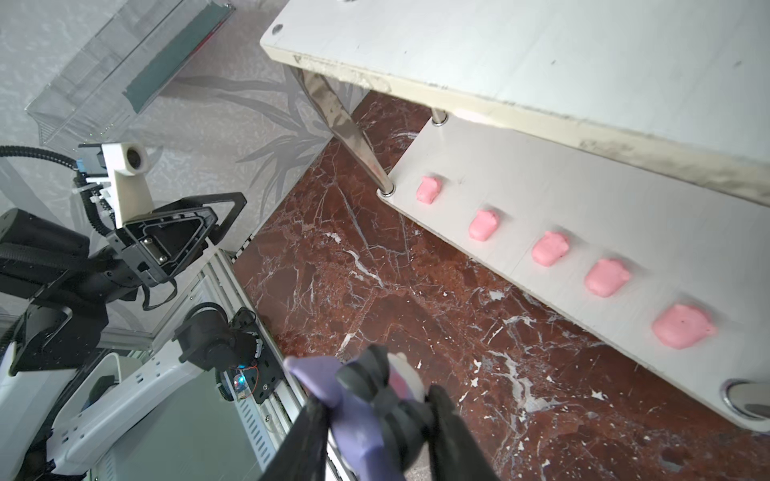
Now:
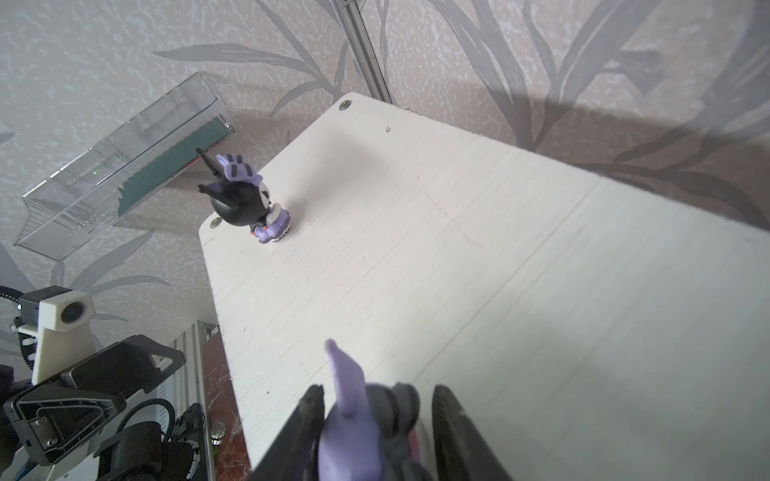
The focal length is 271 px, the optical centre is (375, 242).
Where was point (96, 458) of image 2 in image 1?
[175, 341]
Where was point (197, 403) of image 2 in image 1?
[244, 307]
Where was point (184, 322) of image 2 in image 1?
[206, 253]
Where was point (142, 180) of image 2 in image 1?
[148, 78]
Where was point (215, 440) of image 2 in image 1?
[269, 331]
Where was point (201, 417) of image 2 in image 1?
[251, 315]
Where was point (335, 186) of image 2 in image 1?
out of view
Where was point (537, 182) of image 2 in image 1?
out of view
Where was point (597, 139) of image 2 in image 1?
out of view
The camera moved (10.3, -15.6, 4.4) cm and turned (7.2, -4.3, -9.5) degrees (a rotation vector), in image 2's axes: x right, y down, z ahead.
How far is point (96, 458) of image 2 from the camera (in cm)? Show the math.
In image 1: (175, 341)
Lens distortion: small, but non-square pixels can throw off triangulation
Depth ≈ 42.1 cm
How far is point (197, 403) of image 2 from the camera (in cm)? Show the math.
In image 1: (244, 307)
Lens distortion: small, but non-square pixels can throw off triangulation
Depth ≈ 58.9 cm
